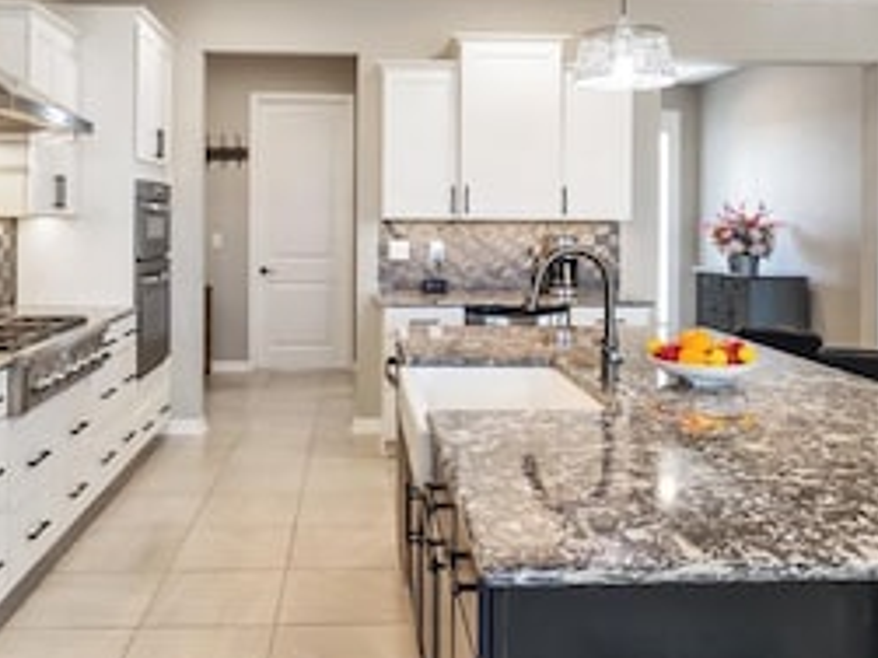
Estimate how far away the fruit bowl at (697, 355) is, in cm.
217.4
